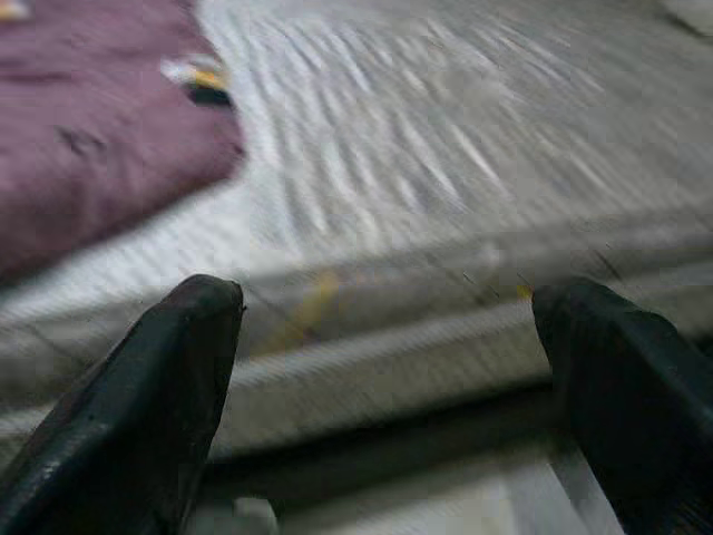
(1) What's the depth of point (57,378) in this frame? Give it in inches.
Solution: about 11.9 inches
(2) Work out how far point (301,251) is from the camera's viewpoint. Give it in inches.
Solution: about 14.0 inches
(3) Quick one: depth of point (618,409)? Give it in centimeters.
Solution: about 7.3 centimeters
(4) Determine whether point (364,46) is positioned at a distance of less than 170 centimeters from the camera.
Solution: yes
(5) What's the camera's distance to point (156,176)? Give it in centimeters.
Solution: about 36.5 centimeters
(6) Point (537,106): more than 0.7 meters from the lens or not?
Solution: no
